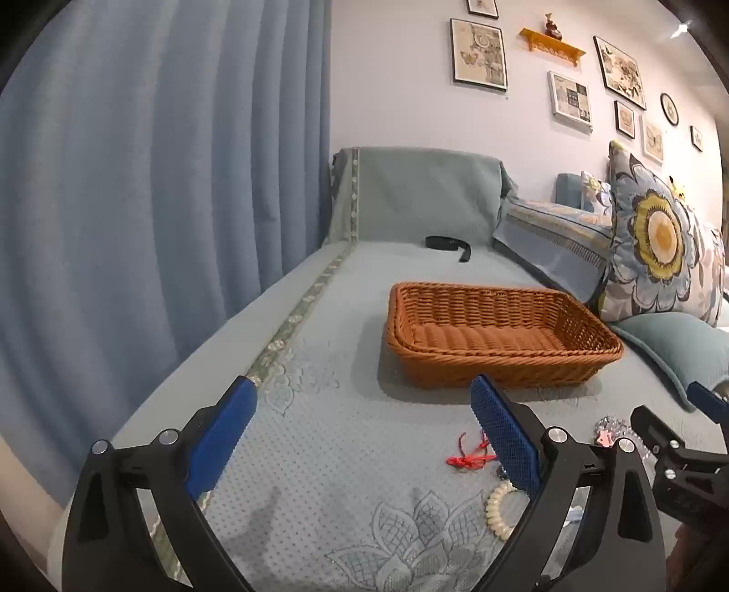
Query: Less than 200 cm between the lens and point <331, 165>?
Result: Yes.
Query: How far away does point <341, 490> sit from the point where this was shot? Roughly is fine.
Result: ~18 cm.
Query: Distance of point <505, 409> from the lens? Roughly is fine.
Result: ~8 cm.
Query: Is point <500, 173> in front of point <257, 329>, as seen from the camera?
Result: No.
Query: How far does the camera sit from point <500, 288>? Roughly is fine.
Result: ~39 cm.
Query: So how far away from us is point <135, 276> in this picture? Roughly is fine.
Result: ~32 cm.
